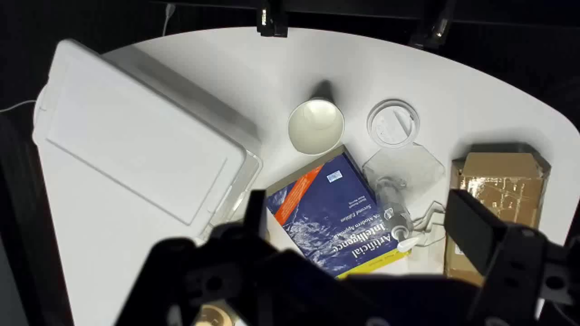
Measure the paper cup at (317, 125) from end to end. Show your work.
Real size ≈ 8.8 cm
Edge pixels: (290, 139), (342, 113)
Size in the image = √((342 − 290)² + (139 − 113)²) = 58 px
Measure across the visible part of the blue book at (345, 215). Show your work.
Real size ≈ 17.2 cm
Edge pixels: (296, 244), (375, 199)
Size in the image = √((375 − 296)² + (244 − 199)²) = 91 px
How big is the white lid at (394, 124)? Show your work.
Real size ≈ 9.0 cm
Edge pixels: (367, 124), (418, 124)
Size in the image = 418 − 367 = 51 px
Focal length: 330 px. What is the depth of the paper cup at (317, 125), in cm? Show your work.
Distance = focal length × real size ÷ size in the image = 330 × 8.8 ÷ 58 = 50.1 cm
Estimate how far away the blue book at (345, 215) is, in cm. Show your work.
Distance = focal length × real size ÷ size in the image = 330 × 17.2 ÷ 91 = 62.4 cm
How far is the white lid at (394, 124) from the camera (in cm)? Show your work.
Distance = focal length × real size ÷ size in the image = 330 × 9.0 ÷ 51 = 58.2 cm
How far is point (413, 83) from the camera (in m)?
0.57
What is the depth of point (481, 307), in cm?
7.4
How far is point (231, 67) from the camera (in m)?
0.59
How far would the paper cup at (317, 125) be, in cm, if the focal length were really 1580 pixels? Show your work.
Distance = focal length × real size ÷ size in the image = 1580 × 8.8 ÷ 58 = 239.7 cm
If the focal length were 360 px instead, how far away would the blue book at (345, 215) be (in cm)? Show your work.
Distance = focal length × real size ÷ size in the image = 360 × 17.2 ÷ 91 = 68.0 cm
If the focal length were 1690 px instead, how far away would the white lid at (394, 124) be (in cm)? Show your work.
Distance = focal length × real size ÷ size in the image = 1690 × 9.0 ÷ 51 = 298.2 cm
